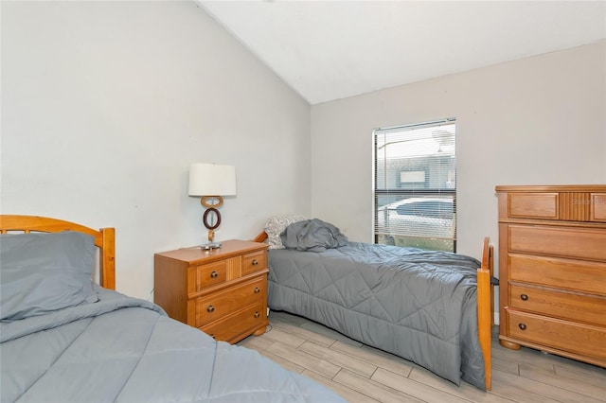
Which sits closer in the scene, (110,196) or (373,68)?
(110,196)

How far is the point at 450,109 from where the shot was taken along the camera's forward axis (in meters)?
2.78

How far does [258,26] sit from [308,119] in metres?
1.39

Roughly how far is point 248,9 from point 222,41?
15.7 inches

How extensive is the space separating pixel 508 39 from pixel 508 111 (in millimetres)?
587

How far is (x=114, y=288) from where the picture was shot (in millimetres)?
1752

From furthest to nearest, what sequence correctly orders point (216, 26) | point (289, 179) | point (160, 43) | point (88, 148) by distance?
1. point (289, 179)
2. point (216, 26)
3. point (160, 43)
4. point (88, 148)

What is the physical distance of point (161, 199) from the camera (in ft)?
7.03

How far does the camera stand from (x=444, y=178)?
2.88 meters

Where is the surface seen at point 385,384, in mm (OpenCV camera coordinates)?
(510, 1128, 1720)

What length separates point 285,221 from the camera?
300cm

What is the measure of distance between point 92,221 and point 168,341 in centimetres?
123

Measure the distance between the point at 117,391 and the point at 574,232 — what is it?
256cm

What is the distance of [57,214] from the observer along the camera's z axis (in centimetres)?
163

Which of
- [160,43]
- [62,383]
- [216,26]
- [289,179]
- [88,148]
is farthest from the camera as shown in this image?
[289,179]

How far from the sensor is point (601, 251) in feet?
5.84

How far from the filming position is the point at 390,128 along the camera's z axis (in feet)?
10.4

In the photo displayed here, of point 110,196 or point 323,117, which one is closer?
point 110,196

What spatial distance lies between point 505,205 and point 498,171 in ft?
2.14

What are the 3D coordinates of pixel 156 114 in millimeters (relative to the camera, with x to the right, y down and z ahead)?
(-1097, -650, 2094)

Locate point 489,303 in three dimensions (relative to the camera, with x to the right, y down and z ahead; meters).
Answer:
(1.07, 0.59, 1.61)

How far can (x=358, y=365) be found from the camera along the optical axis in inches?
75.3

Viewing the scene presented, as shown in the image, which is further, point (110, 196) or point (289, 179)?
point (289, 179)
